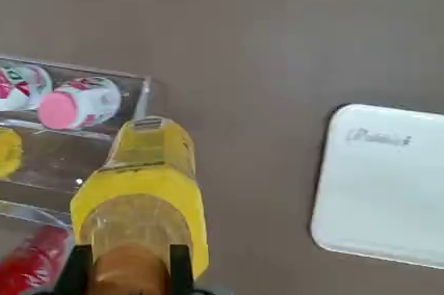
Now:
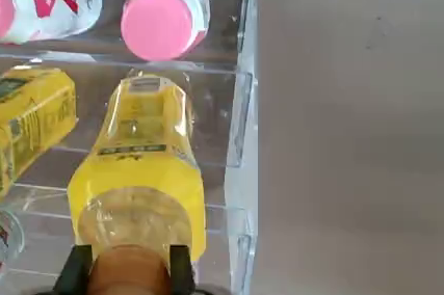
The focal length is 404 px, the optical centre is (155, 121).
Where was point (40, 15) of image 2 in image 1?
[1, 97]
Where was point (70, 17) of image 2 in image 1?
[23, 98]
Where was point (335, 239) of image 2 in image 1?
[207, 275]
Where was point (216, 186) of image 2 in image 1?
hidden
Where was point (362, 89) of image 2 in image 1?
[222, 163]
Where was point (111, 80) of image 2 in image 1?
[53, 142]
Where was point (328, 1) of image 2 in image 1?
[198, 103]
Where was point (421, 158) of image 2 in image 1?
[264, 216]
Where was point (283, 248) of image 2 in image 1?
hidden
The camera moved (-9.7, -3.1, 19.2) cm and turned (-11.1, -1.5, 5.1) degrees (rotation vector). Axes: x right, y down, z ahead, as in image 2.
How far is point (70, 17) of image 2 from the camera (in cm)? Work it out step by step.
Same point in image 1: (23, 98)
Lens distortion: small
With the camera's turn undone = (23, 98) rotated by (11.1, 1.5, -5.1) degrees = (26, 30)
Shift in x = 26 − 70 = -44 px
Pixels from centre = 26 − 155 = -129 px
Depth = (focal length × move right − pixels from centre × move ahead) / shift = (404 × (-9.7) − (-129) × 19.2) / (-44) = (-3918.8 − (-2476.8)) / (-44) = -1442 / (-44) = 32.8 cm
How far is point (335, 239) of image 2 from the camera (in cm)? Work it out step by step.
Same point in image 1: (207, 275)
Lens distortion: small
With the camera's turn undone = (207, 275) rotated by (11.1, 1.5, -5.1) degrees = (224, 186)
Shift in x = 224 − 335 = -111 px
Pixels from centre = 224 − 155 = 69 px
Depth = (focal length × move right − pixels from centre × move ahead) / shift = (404 × (-9.7) − 69 × 19.2) / (-111) = (-3918.8 − 1324.8) / (-111) = -5243.6 / (-111) = 47.2 cm
